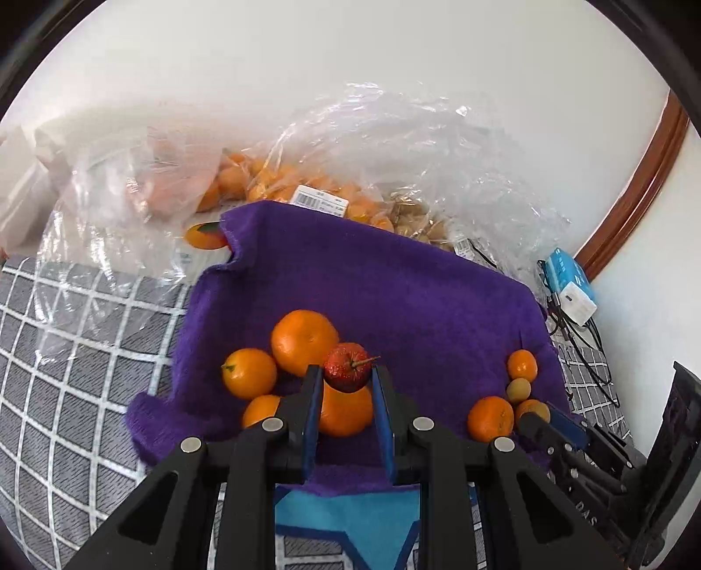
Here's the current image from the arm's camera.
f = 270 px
Determine the physical width of the small red apple located at (347, 366). I need it in cm.
2.0
How long would a straight line from the purple towel located at (394, 290) to the small red apple located at (347, 366) be? I need it in cm.
15.1
